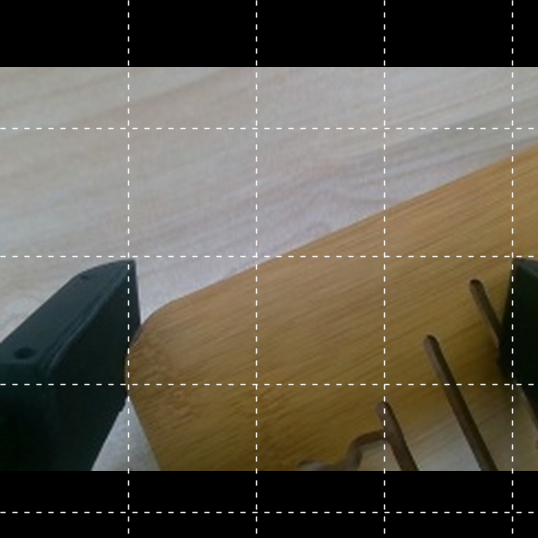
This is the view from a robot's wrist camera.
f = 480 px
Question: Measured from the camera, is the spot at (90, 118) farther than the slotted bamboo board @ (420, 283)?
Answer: yes

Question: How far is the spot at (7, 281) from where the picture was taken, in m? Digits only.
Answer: 0.128

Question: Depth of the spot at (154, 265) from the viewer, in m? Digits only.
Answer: 0.132

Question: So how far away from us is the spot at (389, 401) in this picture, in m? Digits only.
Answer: 0.087

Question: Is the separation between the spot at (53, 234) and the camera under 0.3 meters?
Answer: yes

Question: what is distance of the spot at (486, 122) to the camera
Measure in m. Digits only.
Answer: 0.154

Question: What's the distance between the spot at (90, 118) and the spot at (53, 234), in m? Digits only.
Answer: 0.038

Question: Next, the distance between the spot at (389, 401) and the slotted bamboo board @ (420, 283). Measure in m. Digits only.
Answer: 0.023

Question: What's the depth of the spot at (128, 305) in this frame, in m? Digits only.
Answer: 0.089

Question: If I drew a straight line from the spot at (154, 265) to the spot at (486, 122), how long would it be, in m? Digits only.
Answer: 0.115

